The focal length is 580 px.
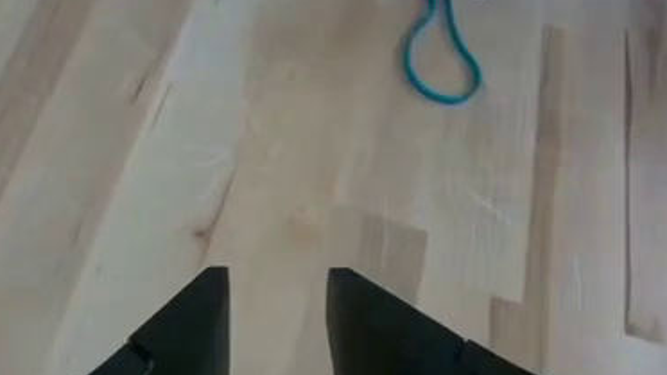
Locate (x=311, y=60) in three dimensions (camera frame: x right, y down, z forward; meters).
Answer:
(-0.012, -0.062, 0.287)

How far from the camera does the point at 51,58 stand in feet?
0.84

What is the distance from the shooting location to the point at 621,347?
26.0 centimetres

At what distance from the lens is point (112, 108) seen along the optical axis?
0.25m

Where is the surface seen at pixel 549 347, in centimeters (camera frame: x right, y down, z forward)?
(8.6, 6.5, 25.2)

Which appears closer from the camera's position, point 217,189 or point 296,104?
point 217,189

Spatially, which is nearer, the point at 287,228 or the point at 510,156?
the point at 287,228

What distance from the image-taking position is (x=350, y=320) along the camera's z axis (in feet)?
0.30

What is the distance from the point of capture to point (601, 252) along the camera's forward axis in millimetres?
277

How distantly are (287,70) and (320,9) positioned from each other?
42 mm

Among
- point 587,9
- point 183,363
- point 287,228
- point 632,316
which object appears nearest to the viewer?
point 183,363

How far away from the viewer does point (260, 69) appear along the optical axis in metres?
0.28

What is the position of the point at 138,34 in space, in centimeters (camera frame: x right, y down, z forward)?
(-9.4, -7.4, 27.1)

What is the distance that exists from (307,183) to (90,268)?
0.324 feet

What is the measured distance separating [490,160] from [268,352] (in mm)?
138

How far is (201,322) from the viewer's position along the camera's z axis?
7.8 cm

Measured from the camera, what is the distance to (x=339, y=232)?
25.2 cm

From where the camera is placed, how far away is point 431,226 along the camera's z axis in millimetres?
263

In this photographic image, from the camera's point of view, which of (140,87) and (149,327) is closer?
(149,327)

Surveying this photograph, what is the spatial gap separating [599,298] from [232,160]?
0.550 ft

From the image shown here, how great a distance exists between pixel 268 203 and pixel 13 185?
10.8 cm

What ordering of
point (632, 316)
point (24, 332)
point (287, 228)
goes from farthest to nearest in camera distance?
point (632, 316) → point (287, 228) → point (24, 332)

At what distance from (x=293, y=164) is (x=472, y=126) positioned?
9.0 centimetres
